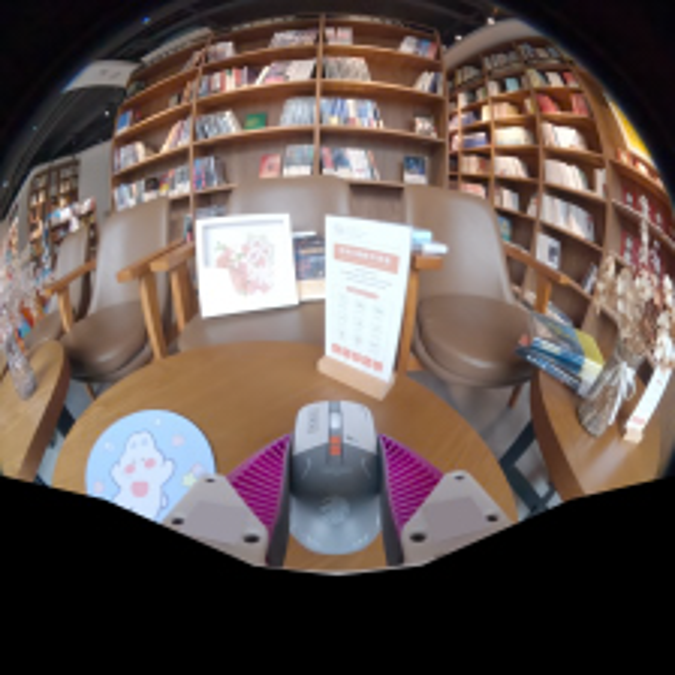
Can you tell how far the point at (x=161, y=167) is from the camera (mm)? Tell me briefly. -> The point at (x=161, y=167) is at a depth of 1407 millimeters.
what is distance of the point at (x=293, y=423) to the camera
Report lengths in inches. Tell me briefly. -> The range from the camera to the point at (x=293, y=423) is 11.9 inches.
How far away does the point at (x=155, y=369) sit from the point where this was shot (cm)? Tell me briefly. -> The point at (x=155, y=369) has a depth from the camera of 36.2 centimeters.
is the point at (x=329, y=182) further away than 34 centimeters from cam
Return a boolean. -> True
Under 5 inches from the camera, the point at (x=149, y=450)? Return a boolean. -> False
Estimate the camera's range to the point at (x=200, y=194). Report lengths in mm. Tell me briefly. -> The point at (x=200, y=194) appears at a camera distance of 1563 millimeters.
